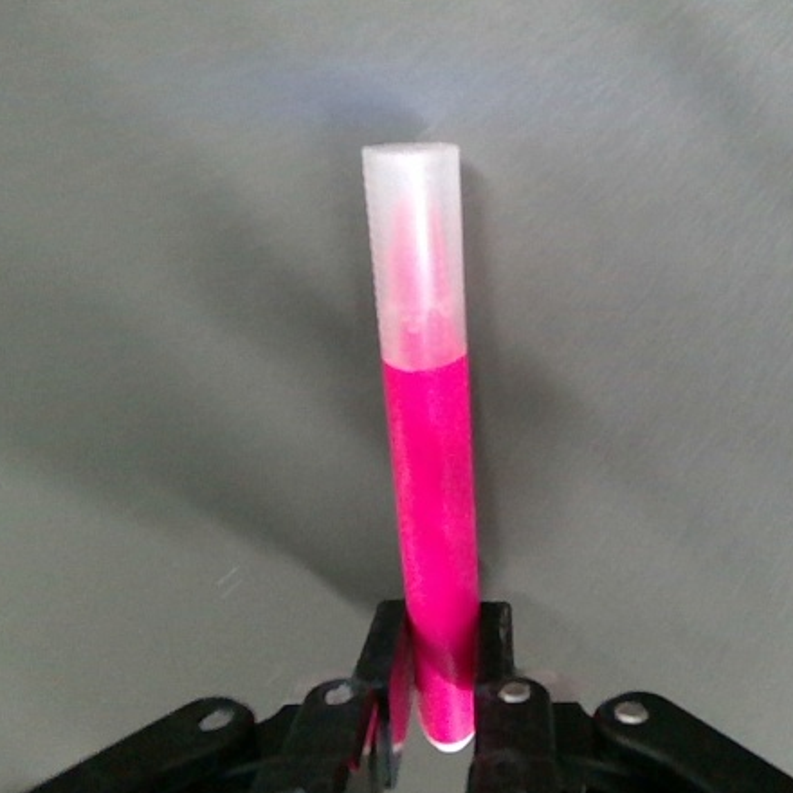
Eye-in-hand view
Q1. Range to the pink marker located at 428,510, in millimeters? A rough figure will do. Number only.
A1. 130

Q2. open gripper how much for the pink marker located at 428,510, in millimeters? A rough figure will do. Number only.
A2. 15

